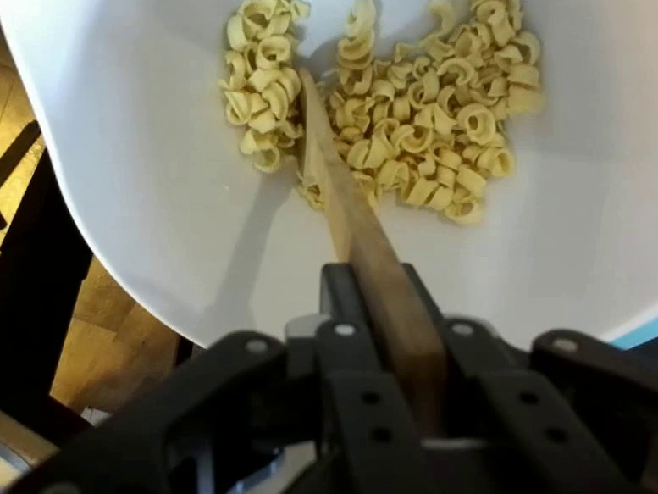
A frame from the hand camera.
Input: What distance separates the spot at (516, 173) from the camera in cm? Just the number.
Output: 37.2
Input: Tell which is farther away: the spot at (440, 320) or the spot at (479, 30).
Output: spot at (479, 30)
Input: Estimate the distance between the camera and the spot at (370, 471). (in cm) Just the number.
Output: 8.1
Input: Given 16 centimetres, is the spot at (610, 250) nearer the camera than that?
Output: No.
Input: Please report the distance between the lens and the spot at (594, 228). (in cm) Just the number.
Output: 34.5
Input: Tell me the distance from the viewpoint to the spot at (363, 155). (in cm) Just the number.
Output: 36.7
